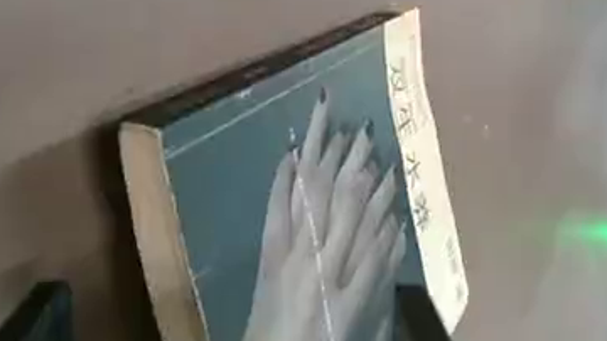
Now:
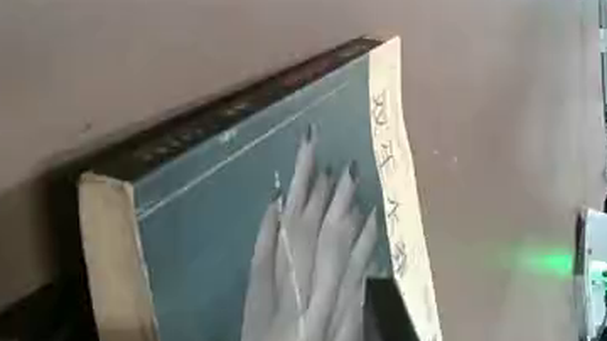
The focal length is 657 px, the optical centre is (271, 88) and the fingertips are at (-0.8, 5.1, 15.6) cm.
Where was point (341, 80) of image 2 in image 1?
[356, 47]
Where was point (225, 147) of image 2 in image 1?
[242, 103]
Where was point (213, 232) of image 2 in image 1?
[232, 174]
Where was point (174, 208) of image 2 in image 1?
[197, 151]
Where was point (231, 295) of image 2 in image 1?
[250, 228]
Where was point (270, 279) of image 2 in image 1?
[286, 219]
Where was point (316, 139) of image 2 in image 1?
[330, 100]
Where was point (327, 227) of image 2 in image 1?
[343, 177]
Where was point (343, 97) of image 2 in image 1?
[358, 63]
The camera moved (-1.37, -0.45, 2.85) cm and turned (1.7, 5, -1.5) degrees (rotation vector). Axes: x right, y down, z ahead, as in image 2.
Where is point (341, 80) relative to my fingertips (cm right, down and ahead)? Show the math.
In image 1: (356, 47)
Lens distortion: small
Without the rotation = (356, 47) rotated by (-1.7, -5, 1.5) degrees = (299, 68)
Disparity in x = 299 - 341 = -42 px
Pixels from centre = 299 - 271 = 28 px
Depth = (focal length * move right - pixels from centre * move ahead) / disparity = (657 * (-1.37) - 28 * 2.85) / (-42) = (-900.09 - 79.8) / (-42) = -979.89 / (-42) = 23.3 cm
Right of the camera = (x - centre x) * depth / focal length = (341 - 271) * 23.3 / 657 = 2.5 cm
Down from the camera = (y - centre y) * depth / focal length = (80 - 88) * 23.3 / 657 = -0.3 cm
From the fingertips = (right, down, depth) - fingertips = (2.5, -0.3, 23.3) - (-0.8, 5.1, 15.6) = (3.3, -5.4, 7.7) cm
Between the fingers? no
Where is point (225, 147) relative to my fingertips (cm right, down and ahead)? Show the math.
In image 1: (242, 103)
Lens distortion: small
Without the rotation = (242, 103) rotated by (-1.7, -5, 1.5) degrees = (183, 121)
Disparity in x = 183 - 225 = -42 px
Pixels from centre = 183 - 271 = -88 px
Depth = (focal length * move right - pixels from centre * move ahead) / disparity = (657 * (-1.37) - (-88) * 2.85) / (-42) = (-900.09 - (-250.8)) / (-42) = -649.29 / (-42) = 15.5 cm
Right of the camera = (x - centre x) * depth / focal length = (225 - 271) * 15.5 / 657 = -1.1 cm
Down from the camera = (y - centre y) * depth / focal length = (147 - 88) * 15.5 / 657 = 1.4 cm
From the fingertips = (right, down, depth) - fingertips = (-1.1, 1.4, 15.5) - (-0.8, 5.1, 15.6) = (-0.3, -3.7, -0.1) cm
Between the fingers? no
